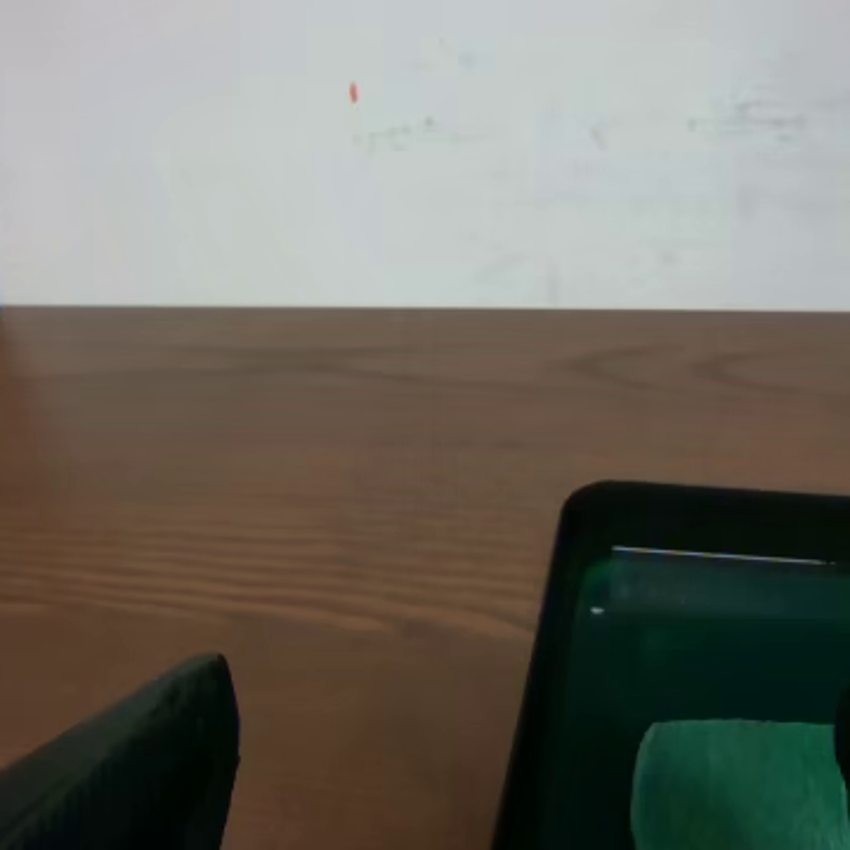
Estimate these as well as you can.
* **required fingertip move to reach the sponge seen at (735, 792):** Right by 0.058 m / down by 0.123 m / forward by 0.083 m
